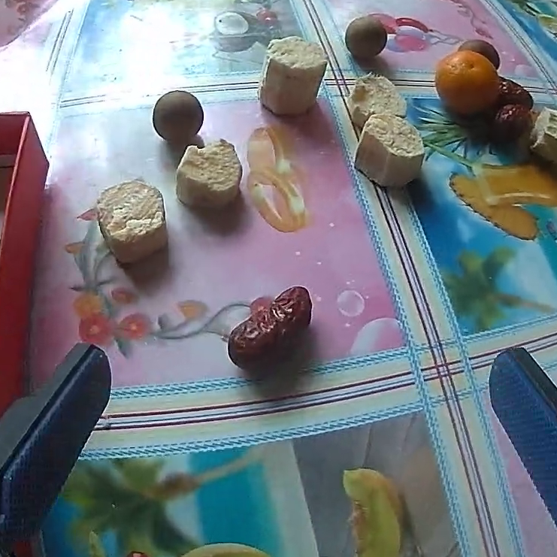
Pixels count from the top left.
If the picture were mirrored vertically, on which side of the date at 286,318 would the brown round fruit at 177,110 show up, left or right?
Left.
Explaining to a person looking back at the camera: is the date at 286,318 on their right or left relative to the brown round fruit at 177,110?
Left.
